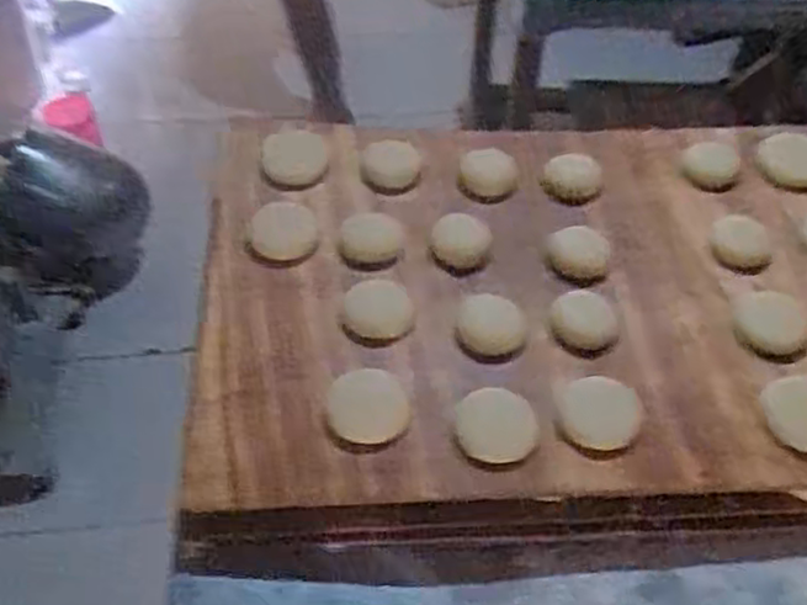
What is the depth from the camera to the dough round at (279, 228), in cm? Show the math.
Opposite edges: (247, 232), (318, 232)
Actual size across the line of sight ~ 6.5 cm
Apparent size = 318 - 247 = 71 px
Focal length ~ 880 px
Distance = focal length * actual size / apparent size = 880 * 6.5 / 71 = 80.6 cm
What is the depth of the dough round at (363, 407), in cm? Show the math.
Opposite edges: (325, 410), (411, 410)
Actual size across the line of sight ~ 6.6 cm
Apparent size = 411 - 325 = 86 px
Distance = focal length * actual size / apparent size = 880 * 6.6 / 86 = 67.5 cm
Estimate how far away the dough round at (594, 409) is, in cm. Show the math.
Opposite edges: (557, 415), (643, 415)
Actual size across the line of sight ~ 6.6 cm
Apparent size = 643 - 557 = 86 px
Distance = focal length * actual size / apparent size = 880 * 6.6 / 86 = 67.5 cm
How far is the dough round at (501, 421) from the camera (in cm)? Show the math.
Opposite edges: (454, 426), (539, 426)
Actual size across the line of sight ~ 6.4 cm
Apparent size = 539 - 454 = 85 px
Distance = focal length * actual size / apparent size = 880 * 6.4 / 85 = 66.3 cm
